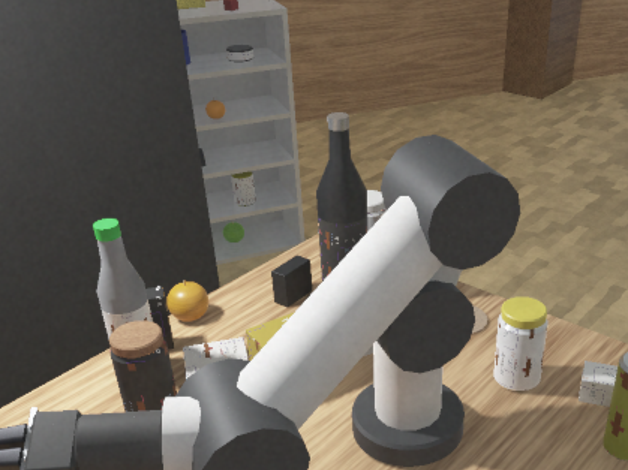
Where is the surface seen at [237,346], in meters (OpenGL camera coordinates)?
(-0.109, -0.160, -1.084)

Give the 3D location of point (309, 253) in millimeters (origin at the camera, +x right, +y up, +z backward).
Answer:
(-7, -34, -1359)

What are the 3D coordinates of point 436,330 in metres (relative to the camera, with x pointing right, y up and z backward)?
(0.132, -0.102, -0.800)

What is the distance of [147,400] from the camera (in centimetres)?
93.2

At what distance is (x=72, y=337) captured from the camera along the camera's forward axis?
152.0 centimetres

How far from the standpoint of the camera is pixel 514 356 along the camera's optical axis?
0.955 m

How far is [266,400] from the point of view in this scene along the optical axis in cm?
71.2

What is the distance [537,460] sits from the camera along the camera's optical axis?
2.851 ft

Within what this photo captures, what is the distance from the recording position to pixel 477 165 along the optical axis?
75.1 centimetres

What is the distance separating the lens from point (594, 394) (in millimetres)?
943

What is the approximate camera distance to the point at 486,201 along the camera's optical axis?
2.456 ft

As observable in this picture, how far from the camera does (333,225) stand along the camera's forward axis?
1.128m
